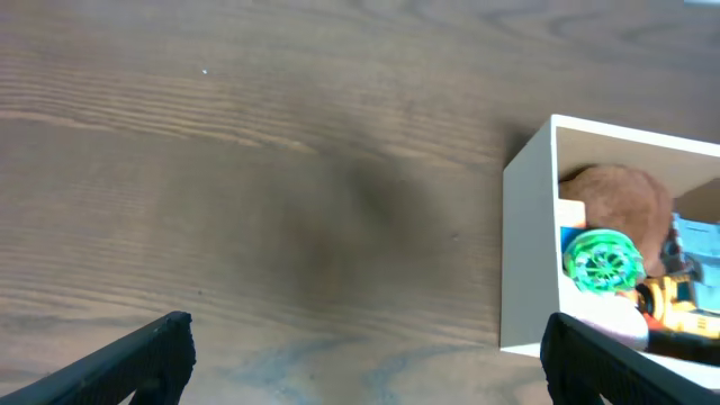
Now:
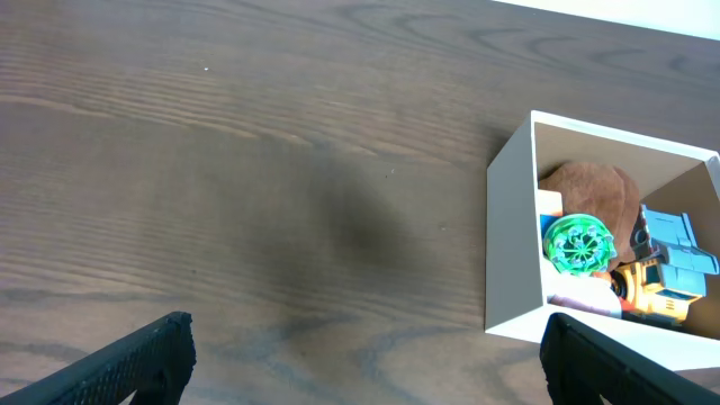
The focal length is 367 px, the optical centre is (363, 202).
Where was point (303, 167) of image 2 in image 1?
[308, 176]
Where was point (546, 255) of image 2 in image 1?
[565, 271]
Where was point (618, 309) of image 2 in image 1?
[644, 333]
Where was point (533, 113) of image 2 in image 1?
[554, 116]
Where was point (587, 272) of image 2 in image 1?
[611, 291]
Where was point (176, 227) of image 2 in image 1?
[180, 247]
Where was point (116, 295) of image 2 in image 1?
[124, 319]
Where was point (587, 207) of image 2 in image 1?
[613, 220]
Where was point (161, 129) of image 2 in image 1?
[161, 141]
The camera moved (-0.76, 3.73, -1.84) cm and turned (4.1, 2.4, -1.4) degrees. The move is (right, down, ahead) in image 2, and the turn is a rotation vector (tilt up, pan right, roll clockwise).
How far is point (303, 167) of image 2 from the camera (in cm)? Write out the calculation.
Same point in image 1: (308, 176)
Lens distortion: small
Corrected for the turn = (308, 176) rotated by (-4.1, -2.4, 1.4) degrees = (293, 201)
Disparity in y = 201 − 167 = 34 px
Pixels from centre = 201 − 202 = -1 px
Depth = (focal length × move down − pixels from centre × move ahead) ÷ disparity = (367 × 3.73 − (-1) × (-1.84)) ÷ 34 = (1368.91 − 1.84) ÷ 34 = 1367.07 ÷ 34 = 40.2 cm
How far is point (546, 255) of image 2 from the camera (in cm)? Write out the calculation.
Same point in image 1: (565, 271)
Lens distortion: small
Corrected for the turn = (565, 271) rotated by (-4.1, -2.4, 1.4) degrees = (546, 302)
Disparity in y = 302 − 255 = 47 px
Pixels from centre = 302 − 202 = 100 px
Depth = (focal length × move down − pixels from centre × move ahead) ÷ disparity = (367 × 3.73 − 100 × (-1.84)) ÷ 47 = (1368.91 − (-184)) ÷ 47 = 1552.91 ÷ 47 = 33.0 cm
